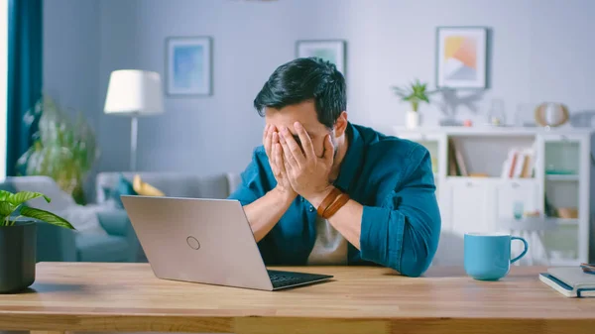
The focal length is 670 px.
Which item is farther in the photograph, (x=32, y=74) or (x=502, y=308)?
(x=32, y=74)

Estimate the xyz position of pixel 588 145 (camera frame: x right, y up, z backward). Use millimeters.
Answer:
(2226, 167, -5094)

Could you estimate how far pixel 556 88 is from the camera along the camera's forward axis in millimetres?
5441

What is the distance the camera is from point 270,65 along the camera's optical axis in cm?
572

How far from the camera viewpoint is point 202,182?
4941 millimetres

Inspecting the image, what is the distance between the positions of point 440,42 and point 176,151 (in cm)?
244

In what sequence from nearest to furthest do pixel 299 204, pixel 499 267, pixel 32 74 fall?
pixel 499 267 → pixel 299 204 → pixel 32 74

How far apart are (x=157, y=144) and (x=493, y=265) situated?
4863 millimetres

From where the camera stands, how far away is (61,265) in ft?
4.89

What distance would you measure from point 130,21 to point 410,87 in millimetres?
2511

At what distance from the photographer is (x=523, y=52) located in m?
5.50

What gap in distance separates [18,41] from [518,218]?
3892 mm

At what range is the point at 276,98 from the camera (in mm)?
1466

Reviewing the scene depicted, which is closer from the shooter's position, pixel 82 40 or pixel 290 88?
pixel 290 88

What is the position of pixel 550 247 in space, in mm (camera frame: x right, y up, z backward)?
(1939, -615, -5098)

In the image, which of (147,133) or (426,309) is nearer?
(426,309)

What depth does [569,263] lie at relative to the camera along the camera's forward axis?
5.05 metres

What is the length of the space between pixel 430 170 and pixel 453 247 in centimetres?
376

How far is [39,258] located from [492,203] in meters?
3.42

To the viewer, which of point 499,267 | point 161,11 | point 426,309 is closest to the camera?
point 426,309

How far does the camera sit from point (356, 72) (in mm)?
5648

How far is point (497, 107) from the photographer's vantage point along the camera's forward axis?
5.45 m

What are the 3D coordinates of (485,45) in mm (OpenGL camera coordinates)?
(1549, 1006, -5492)
